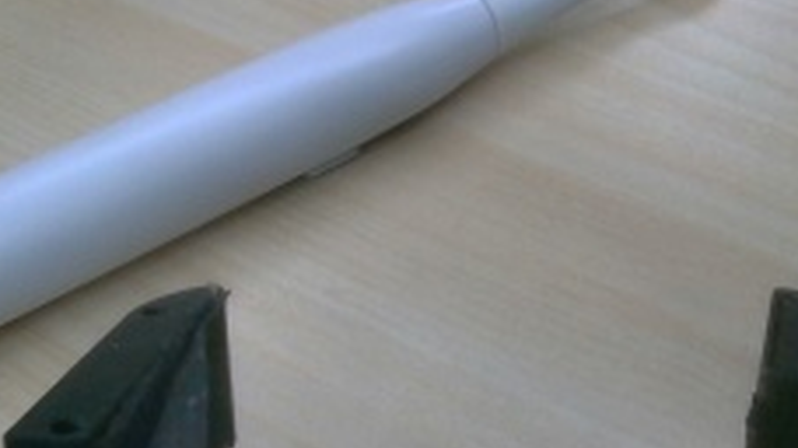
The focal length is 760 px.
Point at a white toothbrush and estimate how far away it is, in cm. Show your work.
Location: (173, 166)
Edge pixels: (225, 76), (275, 188)
Apparent size = sqrt((275 - 225)^2 + (188 - 76)^2) = 123 px
Real size: about 2.5 cm
Distance = focal length * real size / apparent size = 760 * 2.5 / 123 = 15.4 cm
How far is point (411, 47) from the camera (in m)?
0.162
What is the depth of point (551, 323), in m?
0.148
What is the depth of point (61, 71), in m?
0.186
